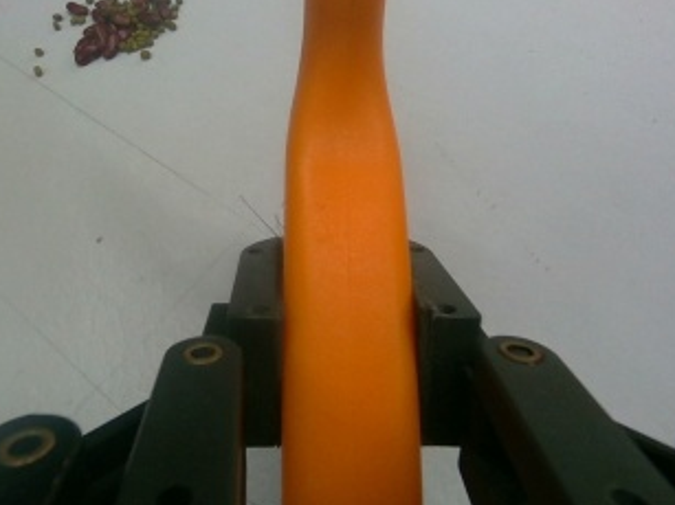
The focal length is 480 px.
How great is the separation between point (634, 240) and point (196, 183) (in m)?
0.194

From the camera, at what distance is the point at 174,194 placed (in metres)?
0.220

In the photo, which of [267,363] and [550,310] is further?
[550,310]

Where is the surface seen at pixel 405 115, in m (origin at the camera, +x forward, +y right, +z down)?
(0.246, 0.034, -0.069)

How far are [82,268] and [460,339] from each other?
0.179m

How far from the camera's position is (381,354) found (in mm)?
79

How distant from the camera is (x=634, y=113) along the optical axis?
0.249 meters

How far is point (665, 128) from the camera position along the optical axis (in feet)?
0.802

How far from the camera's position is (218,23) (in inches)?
10.88

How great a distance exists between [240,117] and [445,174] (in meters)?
0.106

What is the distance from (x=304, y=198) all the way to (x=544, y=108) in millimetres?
203

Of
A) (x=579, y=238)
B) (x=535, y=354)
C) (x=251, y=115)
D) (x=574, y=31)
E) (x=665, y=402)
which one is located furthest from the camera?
(x=574, y=31)

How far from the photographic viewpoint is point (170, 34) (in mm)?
271

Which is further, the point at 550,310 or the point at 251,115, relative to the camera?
the point at 251,115

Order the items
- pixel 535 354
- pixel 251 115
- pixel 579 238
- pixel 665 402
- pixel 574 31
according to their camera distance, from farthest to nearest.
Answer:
pixel 574 31 → pixel 251 115 → pixel 579 238 → pixel 665 402 → pixel 535 354

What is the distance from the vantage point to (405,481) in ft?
0.239

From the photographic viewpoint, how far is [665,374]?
0.619 ft

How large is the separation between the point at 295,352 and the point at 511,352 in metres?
0.033

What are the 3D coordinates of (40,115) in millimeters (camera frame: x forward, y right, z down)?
(240, -159, -74)

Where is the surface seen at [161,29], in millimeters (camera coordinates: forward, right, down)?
(271, -104, -132)

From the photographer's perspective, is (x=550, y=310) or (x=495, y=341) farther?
(x=550, y=310)

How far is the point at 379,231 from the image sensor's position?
0.087 metres

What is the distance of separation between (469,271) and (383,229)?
128 mm
